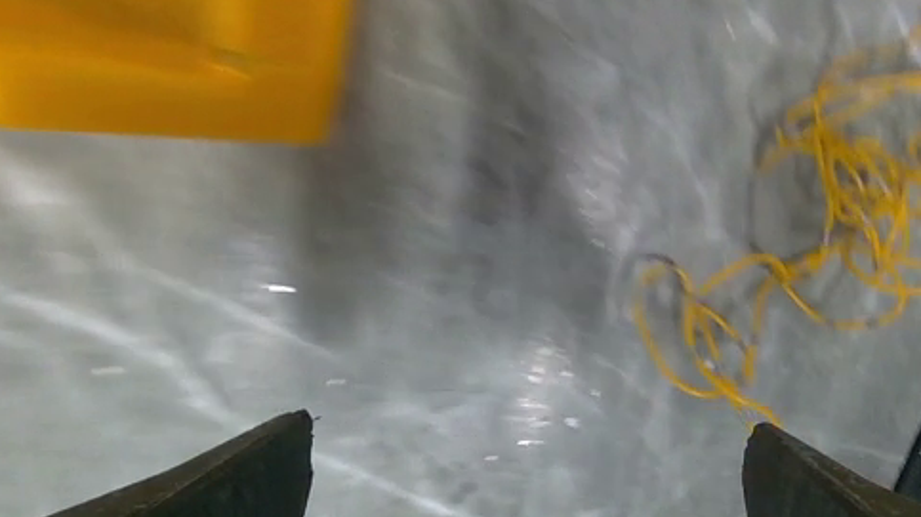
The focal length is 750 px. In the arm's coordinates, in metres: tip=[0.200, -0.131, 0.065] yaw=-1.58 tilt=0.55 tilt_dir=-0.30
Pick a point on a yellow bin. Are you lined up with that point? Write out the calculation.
Yellow bin: pixel (115, 10)
Where the gripper would land: (498, 333)
Gap right in the picture ≈ -0.083 m
Gap up in the picture ≈ 0.081 m
Picture right, in the arm's axes = (cos(yaw), sin(yaw)) = (cos(-1.58), sin(-1.58)) = (-0.009, -1.000)
Picture up, in the arm's axes = (-sin(yaw), cos(yaw)) = (1.000, -0.009)
Move = gap right · picture right + gap up · picture up = -0.083 · (-0.009, -1.000) + 0.081 · (1.000, -0.009) = (0.082, 0.082) m
Goal = tip + move = (0.200, -0.131) + (0.082, 0.082) = (0.282, -0.049) m
Distance to move = √(0.082² + 0.082²) = 0.116 m
Lined up (within 0.02 m)? 0.116 ≥ 0.02, so no
